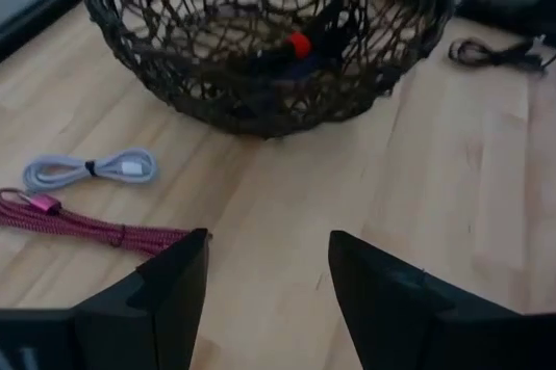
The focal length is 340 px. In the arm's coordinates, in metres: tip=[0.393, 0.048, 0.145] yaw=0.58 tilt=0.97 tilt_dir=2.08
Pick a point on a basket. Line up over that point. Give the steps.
Basket: pixel (270, 67)
Going straight down, the gripper lands at: (236, 342)
Offset right in the picture: about 0.024 m
Offset up in the picture: about 0.238 m
Picture right, in the arm's axes = (cos(yaw), sin(yaw)) = (cos(0.58), sin(0.58)) = (0.836, 0.548)
Picture up, in the arm's axes = (-sin(yaw), cos(yaw)) = (-0.548, 0.836)
Move = offset right * picture right + offset up * picture up = 0.024 * (0.836, 0.548) + 0.238 * (-0.548, 0.836) = (-0.110, 0.212) m
Goal = tip + move = (0.393, 0.048) + (-0.110, 0.212) = (0.283, 0.260) m
Length of the move = sqrt((-0.110)^2 + 0.212^2) = 0.239 m
Lined up already (within 0.02 m)? 0.239 >= 0.02, so no
